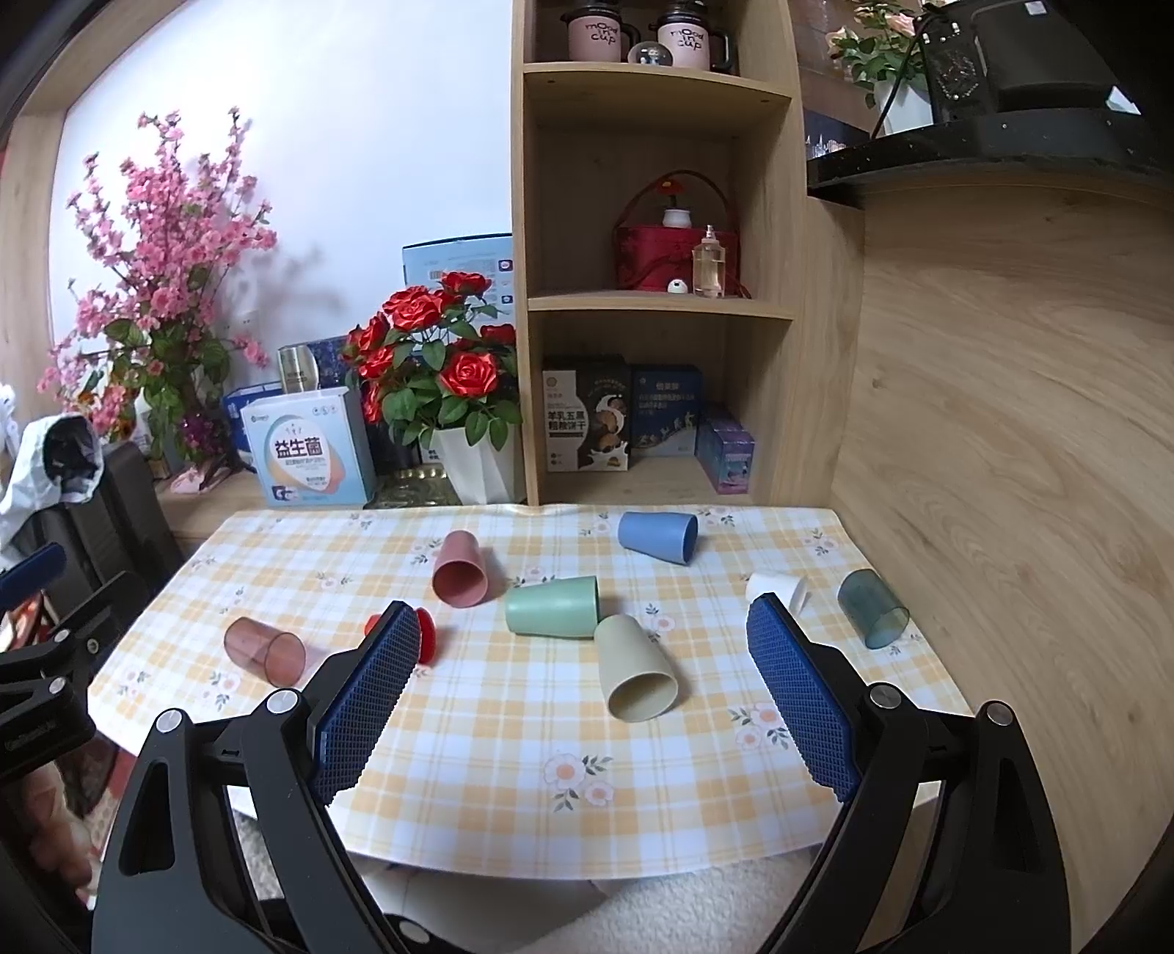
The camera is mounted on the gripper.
Taking horizontal pixel position as a number rising toward the right, does the red cup near 263,650 score higher than the green cup near 560,607?
no

If I want to set a napkin beside the green cup near 560,607 on the side facing the red cup near 263,650, which side of the green cup near 560,607 is that in the image, left or right?
left

